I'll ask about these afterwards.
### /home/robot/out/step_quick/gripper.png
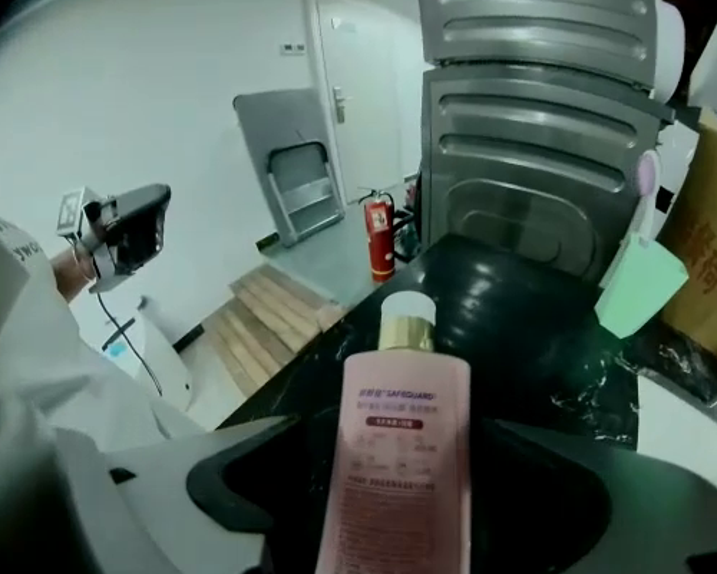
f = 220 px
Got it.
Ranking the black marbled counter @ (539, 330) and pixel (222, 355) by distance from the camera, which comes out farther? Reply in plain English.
The more distant is pixel (222, 355).

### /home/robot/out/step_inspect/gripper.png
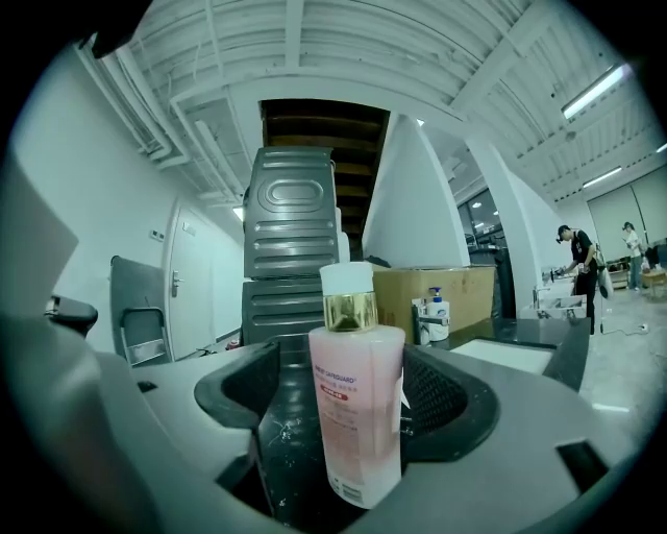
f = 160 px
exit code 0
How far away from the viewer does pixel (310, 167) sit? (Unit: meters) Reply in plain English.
Its depth is about 0.84m.

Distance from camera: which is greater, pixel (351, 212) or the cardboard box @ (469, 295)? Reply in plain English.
The farther one is pixel (351, 212).

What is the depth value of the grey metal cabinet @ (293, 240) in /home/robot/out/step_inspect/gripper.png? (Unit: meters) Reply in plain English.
About 0.75m.

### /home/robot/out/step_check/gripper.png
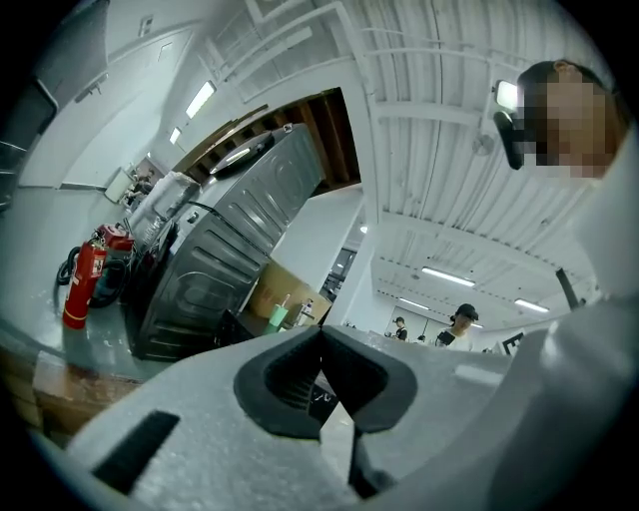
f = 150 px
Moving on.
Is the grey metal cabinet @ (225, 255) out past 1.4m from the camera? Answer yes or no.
No

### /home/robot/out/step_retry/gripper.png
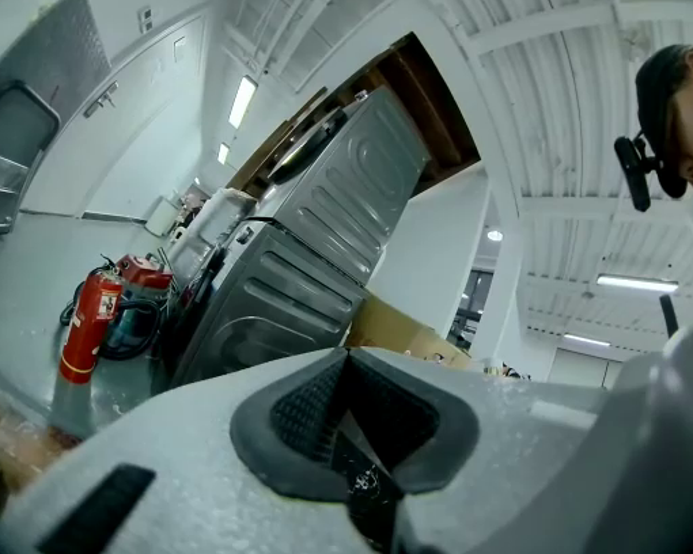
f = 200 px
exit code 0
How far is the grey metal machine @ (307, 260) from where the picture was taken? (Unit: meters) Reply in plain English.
Around 0.67m.

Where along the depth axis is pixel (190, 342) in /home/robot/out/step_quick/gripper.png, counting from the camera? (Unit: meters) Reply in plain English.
Pixel (190, 342) in /home/robot/out/step_quick/gripper.png sits about 1.26m away.

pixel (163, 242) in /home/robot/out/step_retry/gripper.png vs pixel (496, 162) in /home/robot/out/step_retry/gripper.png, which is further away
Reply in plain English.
That would be pixel (163, 242) in /home/robot/out/step_retry/gripper.png.

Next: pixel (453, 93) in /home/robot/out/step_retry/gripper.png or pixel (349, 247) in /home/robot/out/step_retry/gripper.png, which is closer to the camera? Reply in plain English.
Pixel (349, 247) in /home/robot/out/step_retry/gripper.png is nearer the lens.

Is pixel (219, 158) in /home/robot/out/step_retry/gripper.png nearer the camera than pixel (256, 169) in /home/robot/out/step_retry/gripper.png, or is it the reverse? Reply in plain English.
Pixel (256, 169) in /home/robot/out/step_retry/gripper.png is closest.

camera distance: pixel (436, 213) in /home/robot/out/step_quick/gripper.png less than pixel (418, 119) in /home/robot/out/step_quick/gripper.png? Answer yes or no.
Yes

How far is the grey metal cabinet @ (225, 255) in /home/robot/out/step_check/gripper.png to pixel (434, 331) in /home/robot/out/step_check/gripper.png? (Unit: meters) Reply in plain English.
They're about 6.69m apart.

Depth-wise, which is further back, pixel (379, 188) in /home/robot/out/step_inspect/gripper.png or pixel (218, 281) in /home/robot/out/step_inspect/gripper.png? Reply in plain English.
The more distant is pixel (218, 281) in /home/robot/out/step_inspect/gripper.png.

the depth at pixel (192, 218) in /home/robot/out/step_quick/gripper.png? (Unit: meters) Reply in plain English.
Roughly 1.18m from the viewpoint.

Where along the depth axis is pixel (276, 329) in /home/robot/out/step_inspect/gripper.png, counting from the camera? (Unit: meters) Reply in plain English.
0.67m or so.

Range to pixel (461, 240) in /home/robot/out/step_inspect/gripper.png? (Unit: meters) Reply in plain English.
0.90m from the camera.

